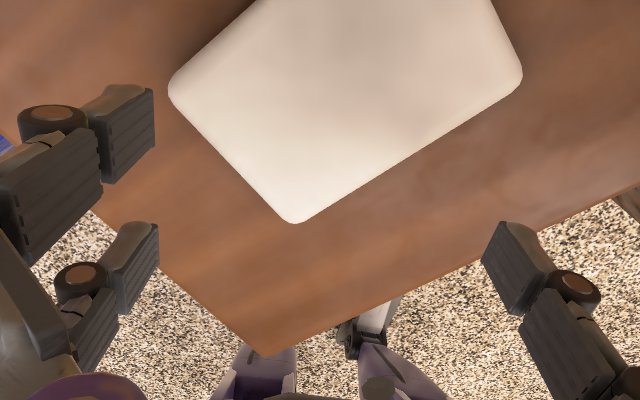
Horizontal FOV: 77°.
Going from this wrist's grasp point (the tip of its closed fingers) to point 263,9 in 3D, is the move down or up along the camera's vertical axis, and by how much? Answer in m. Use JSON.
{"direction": "up", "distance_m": 0.083}

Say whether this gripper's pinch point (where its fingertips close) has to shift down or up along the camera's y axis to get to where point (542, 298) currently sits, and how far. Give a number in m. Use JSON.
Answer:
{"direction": "down", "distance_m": 0.025}

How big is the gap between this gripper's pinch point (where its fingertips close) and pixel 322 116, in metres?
0.05

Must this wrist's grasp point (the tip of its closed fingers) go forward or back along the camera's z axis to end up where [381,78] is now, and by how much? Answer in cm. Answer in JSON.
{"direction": "forward", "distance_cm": 2.3}

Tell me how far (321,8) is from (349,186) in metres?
0.08

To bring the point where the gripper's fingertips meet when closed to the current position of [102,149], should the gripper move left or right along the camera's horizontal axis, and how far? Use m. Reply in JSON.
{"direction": "left", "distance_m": 0.062}

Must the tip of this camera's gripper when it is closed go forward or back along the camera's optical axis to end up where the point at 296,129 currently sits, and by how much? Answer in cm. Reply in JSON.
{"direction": "forward", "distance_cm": 3.6}

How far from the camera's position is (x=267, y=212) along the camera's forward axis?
0.25 m

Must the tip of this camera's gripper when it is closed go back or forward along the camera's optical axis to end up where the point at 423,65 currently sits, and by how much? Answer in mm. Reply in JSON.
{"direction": "forward", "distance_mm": 19}

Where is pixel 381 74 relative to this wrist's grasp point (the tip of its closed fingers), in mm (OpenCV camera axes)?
(24, -60, 22)

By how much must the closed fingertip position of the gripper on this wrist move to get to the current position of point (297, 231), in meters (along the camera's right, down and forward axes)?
(-0.017, 0.015, 0.101)

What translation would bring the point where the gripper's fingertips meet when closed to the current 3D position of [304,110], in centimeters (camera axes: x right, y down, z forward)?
(-1.0, -4.6, 3.1)

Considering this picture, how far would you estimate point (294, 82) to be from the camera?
0.18 metres

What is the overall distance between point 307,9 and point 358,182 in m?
0.08

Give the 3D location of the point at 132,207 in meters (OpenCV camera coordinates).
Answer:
(-0.116, 0.005, 0.248)

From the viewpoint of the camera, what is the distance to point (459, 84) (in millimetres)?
177

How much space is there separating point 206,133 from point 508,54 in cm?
14.0

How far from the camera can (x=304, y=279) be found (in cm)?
27.6

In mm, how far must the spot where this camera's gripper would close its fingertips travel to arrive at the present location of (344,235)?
104

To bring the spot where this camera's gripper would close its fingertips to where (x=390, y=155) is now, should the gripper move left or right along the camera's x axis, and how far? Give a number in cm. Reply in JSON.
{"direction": "right", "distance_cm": 3.1}
